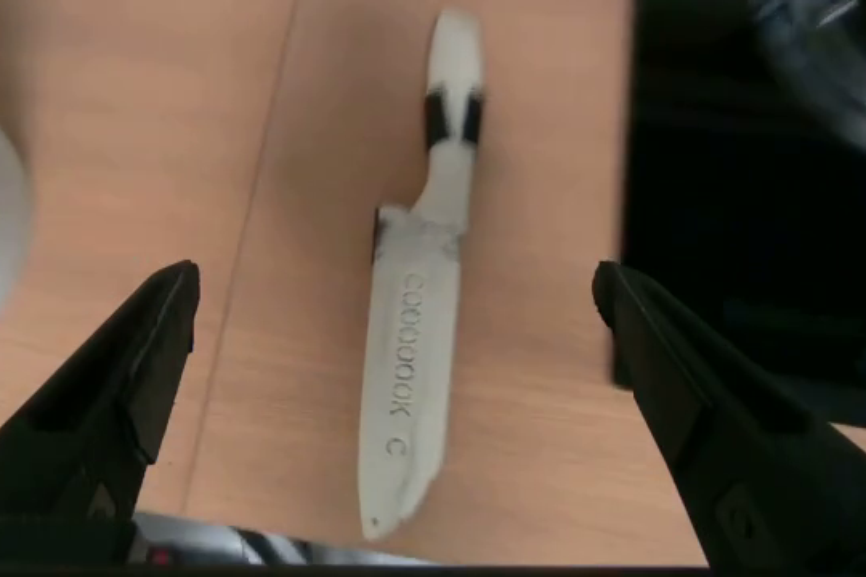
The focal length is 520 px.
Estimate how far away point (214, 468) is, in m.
0.258
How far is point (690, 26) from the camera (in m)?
0.313
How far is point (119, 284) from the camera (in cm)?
28.1
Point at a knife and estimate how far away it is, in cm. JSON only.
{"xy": [416, 375], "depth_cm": 25.4}
